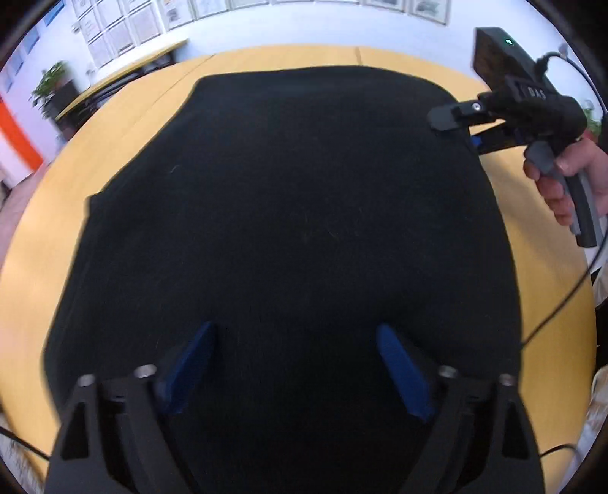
Depth to the point at (436,249), please. I need it in inches.
4.4 in
What depth does the camera see the point at (453,254) at? I need it in inches.
4.3 in
Between the point at (255,420) and the point at (374,192), which is at greater depth?
the point at (374,192)
Measure the point at (452,209) to the point at (208,337), straight line. I need it in inches.
6.1 in
how far away is the point at (453,254) from the point at (255,420)
I need it in inches.
5.4 in
what depth is the point at (208,337) at
I need it in inches.
4.3 in
Is the point at (452,209) in excess of 3 in from the lens? (yes/no)
yes
